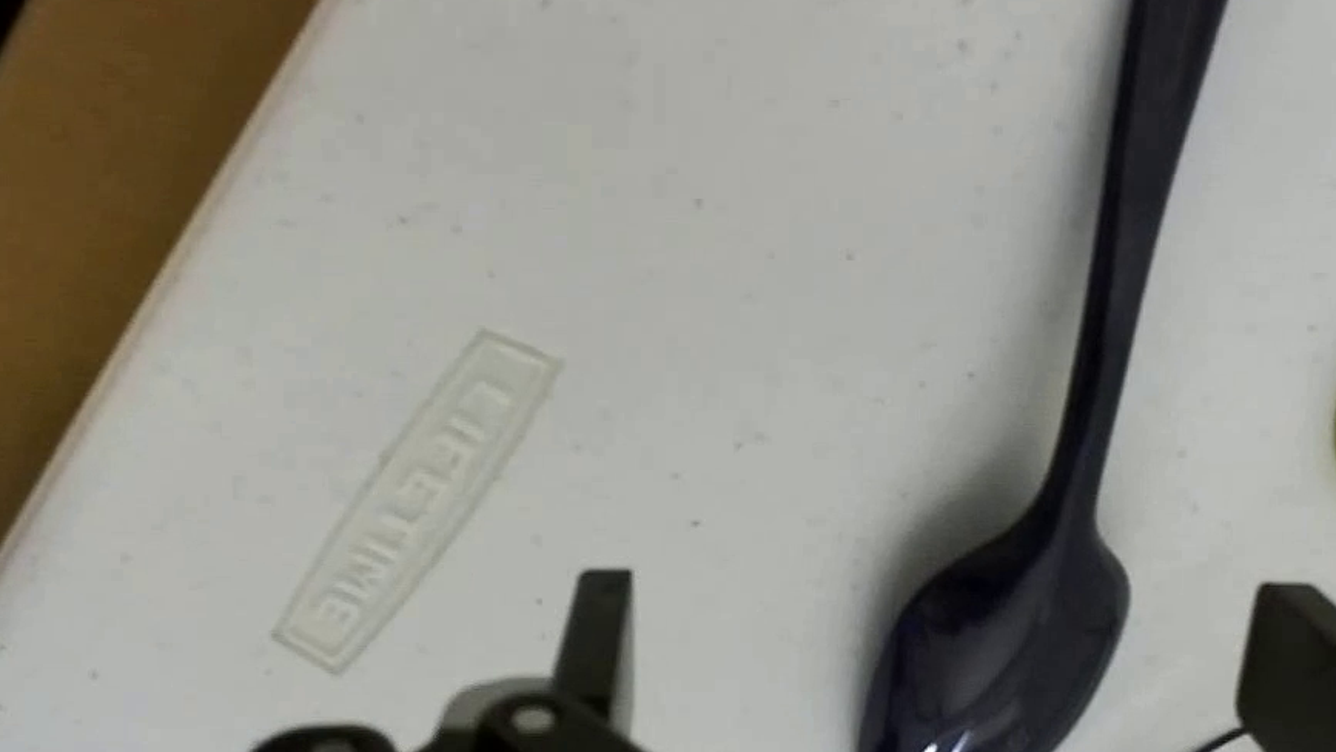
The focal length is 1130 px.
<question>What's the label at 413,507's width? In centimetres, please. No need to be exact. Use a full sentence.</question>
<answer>The width across the label at 413,507 works out to 2cm.</answer>
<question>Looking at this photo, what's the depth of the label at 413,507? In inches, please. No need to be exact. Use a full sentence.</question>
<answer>The range from the camera to the label at 413,507 is 8in.</answer>
